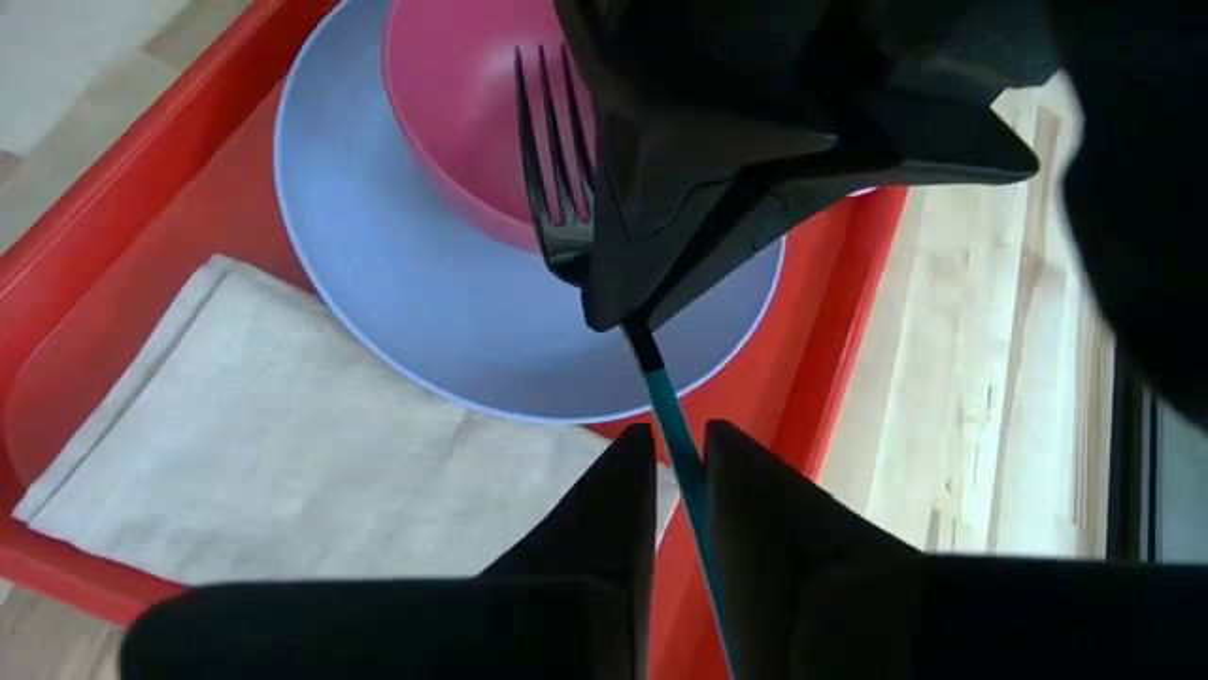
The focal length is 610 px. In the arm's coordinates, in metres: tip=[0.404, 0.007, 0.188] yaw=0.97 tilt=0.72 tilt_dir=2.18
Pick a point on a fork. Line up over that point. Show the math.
Fork: at (569, 233)
Going straight down, the gripper lands at: (515, 498)
Error right in the image: about -0.012 m (measured parallel to the ground, though from here the point appears right of the landing spot)
Error up in the image: about 0.058 m
Image right, in the arm's axes = (cos(yaw), sin(yaw)) = (cos(0.97), sin(0.97)) = (0.565, 0.825)
Image up, in the arm's axes = (-sin(yaw), cos(yaw)) = (-0.825, 0.565)
Move = error right * image right + error up * image up = -0.012 * (0.565, 0.825) + 0.058 * (-0.825, 0.565) = (-0.055, 0.023) m
Goal = tip + move = (0.404, 0.007) + (-0.055, 0.023) = (0.349, 0.030) m
Distance to move = sqrt((-0.055)^2 + 0.023^2) = 0.060 m
Lined up already (within 0.02 m)? 0.060 >= 0.02, so no
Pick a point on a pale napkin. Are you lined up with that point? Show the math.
Pale napkin: at (267, 461)
Going straight down, the gripper lands at: (515, 498)
Error right in the image: about -0.103 m
Error up in the image: about 0.012 m
Image right, in the arm's axes = (cos(yaw), sin(yaw)) = (cos(0.97), sin(0.97)) = (0.565, 0.825)
Image up, in the arm's axes = (-sin(yaw), cos(yaw)) = (-0.825, 0.565)
Move = error right * image right + error up * image up = -0.103 * (0.565, 0.825) + 0.012 * (-0.825, 0.565) = (-0.068, -0.078) m
Goal = tip + move = (0.404, 0.007) + (-0.068, -0.078) = (0.336, -0.071) m
Distance to move = sqrt((-0.068)^2 + (-0.078)^2) = 0.103 m
Lined up (within 0.02 m)? 0.103 >= 0.02, so no
